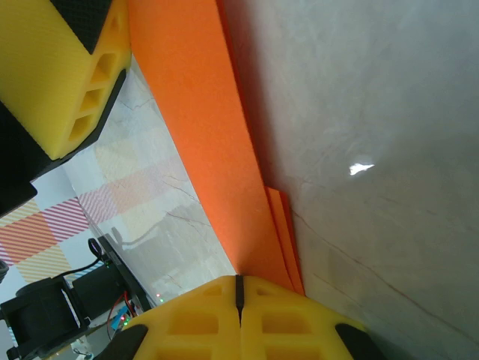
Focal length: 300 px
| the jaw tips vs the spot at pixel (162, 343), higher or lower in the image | higher |
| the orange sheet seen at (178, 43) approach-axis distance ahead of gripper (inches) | 0.3 |
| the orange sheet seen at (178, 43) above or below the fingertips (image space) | above |
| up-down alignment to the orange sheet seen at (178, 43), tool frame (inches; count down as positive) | -2.8 |
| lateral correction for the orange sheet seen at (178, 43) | left |
